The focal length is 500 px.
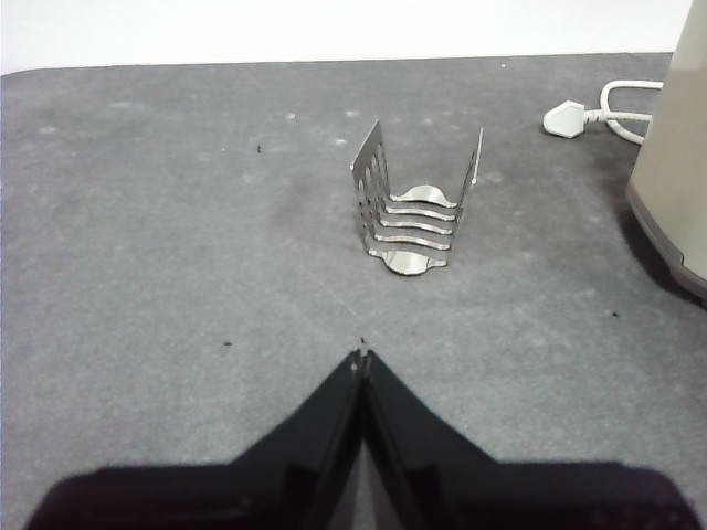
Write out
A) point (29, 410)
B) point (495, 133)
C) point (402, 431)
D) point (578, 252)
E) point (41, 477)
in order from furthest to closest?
point (495, 133)
point (578, 252)
point (29, 410)
point (41, 477)
point (402, 431)

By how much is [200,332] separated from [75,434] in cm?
7.4

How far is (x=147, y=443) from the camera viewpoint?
0.721 ft

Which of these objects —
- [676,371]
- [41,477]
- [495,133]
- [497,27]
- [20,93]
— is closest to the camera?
[41,477]

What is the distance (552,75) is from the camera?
2.077 feet

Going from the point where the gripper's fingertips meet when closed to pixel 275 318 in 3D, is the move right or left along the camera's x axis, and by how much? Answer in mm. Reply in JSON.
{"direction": "left", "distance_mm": 48}

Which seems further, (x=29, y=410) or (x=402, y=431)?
(x=29, y=410)

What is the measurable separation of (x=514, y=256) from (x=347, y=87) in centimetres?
35.4

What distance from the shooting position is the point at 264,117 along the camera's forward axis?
1.700 feet

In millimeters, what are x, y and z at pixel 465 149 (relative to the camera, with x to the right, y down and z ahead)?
(95, -107, 461)

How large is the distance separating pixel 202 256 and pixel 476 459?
11.00 inches

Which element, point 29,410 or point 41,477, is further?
point 29,410

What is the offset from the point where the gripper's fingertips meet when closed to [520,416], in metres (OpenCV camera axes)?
(0.073, 0.043, 0.098)

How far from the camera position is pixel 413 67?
0.655 m

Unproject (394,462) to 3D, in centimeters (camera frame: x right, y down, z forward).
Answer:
(0.5, 3.1, 8.0)

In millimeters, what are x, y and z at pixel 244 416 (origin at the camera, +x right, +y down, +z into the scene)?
(-54, 69, 230)

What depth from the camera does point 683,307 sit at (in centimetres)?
29.1

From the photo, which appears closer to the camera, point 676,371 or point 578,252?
point 676,371

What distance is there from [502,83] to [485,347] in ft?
1.460

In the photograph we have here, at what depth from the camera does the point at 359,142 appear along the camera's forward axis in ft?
1.543

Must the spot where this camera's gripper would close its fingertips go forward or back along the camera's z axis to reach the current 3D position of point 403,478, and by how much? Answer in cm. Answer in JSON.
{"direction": "back", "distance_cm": 5.9}

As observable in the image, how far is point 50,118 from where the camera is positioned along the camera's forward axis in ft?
1.672

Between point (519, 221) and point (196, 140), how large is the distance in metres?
0.301

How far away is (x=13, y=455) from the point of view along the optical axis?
8.45 inches

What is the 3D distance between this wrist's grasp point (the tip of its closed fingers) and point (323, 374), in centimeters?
12.1

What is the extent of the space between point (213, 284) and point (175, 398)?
0.276 feet

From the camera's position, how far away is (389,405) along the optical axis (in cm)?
9.8
